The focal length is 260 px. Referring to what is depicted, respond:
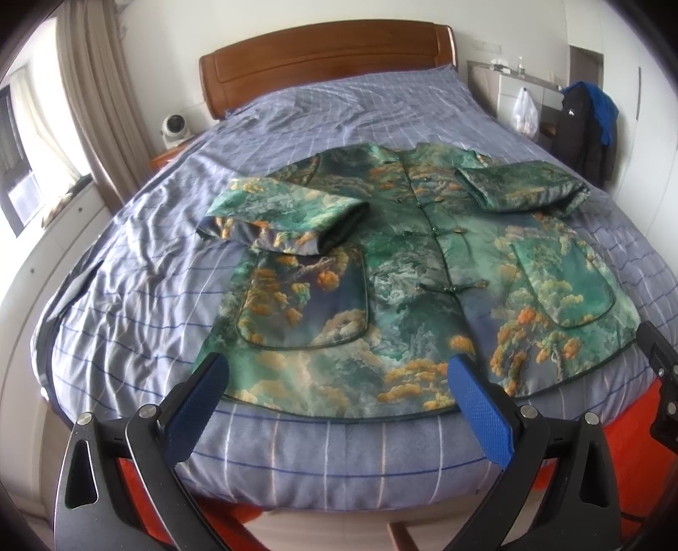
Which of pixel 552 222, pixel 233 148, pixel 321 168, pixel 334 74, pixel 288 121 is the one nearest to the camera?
pixel 552 222

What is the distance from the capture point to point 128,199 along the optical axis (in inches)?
58.16

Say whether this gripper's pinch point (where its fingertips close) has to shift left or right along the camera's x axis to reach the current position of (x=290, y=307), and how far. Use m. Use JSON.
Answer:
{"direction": "left", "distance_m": 0.049}

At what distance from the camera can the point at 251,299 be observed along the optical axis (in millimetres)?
284

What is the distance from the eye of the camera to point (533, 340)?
0.208 meters

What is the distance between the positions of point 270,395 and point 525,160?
816 millimetres

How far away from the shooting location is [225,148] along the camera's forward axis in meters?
0.833

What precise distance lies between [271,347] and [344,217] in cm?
19.9

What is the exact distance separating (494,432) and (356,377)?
0.165m

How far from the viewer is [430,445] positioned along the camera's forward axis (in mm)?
183

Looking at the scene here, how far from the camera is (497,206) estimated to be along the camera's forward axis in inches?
13.63

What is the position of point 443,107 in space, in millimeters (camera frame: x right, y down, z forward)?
(546, -898, 1048)

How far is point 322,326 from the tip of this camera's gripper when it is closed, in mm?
125

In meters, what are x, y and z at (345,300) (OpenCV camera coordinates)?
(0.010, 0.020, 0.273)

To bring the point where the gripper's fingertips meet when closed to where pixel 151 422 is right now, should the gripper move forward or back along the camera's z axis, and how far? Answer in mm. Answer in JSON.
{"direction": "back", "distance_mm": 76}

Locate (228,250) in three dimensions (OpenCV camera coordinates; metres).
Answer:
(-0.177, -0.051, 0.400)

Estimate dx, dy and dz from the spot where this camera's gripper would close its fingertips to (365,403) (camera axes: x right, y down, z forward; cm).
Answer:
(2.4, 6.7, 7.2)

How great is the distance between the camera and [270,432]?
0.690ft

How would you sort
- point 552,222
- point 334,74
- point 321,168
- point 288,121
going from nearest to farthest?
1. point 552,222
2. point 321,168
3. point 288,121
4. point 334,74

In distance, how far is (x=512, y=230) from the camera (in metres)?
0.308

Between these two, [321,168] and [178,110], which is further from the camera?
[178,110]

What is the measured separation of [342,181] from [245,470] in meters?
0.484

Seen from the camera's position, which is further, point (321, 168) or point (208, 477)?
point (321, 168)

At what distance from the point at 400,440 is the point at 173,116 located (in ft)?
7.692

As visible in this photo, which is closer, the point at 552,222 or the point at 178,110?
the point at 552,222

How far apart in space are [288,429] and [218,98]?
6.879 ft

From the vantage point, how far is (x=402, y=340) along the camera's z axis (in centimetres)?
23.2
